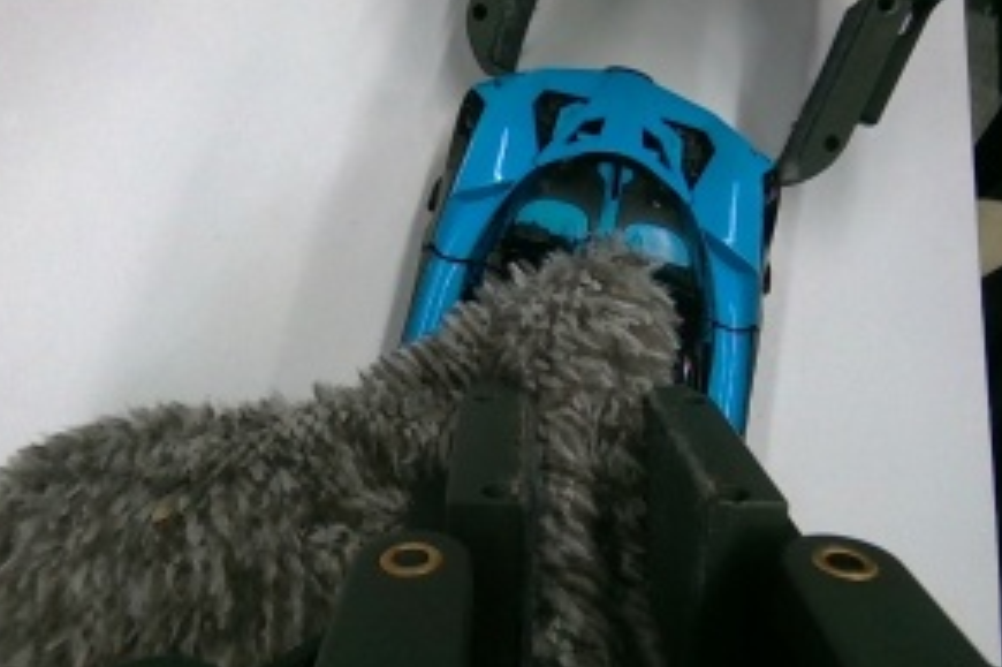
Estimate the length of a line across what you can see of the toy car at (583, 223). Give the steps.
Physical span ≈ 6.6 cm
Opposite edges: (436, 183), (763, 272)
Apparent span = √((763 − 436)² + (272 − 183)²) = 339 px
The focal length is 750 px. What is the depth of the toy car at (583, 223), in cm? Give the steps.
Depth = focal length × physical span ÷ apparent span = 750 × 6.6 ÷ 339 = 14.6 cm
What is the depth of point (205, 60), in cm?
17.5
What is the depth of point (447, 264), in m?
0.144
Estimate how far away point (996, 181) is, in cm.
43.8
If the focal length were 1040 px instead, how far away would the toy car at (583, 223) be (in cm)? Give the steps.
Depth = focal length × physical span ÷ apparent span = 1040 × 6.6 ÷ 339 = 20.2 cm
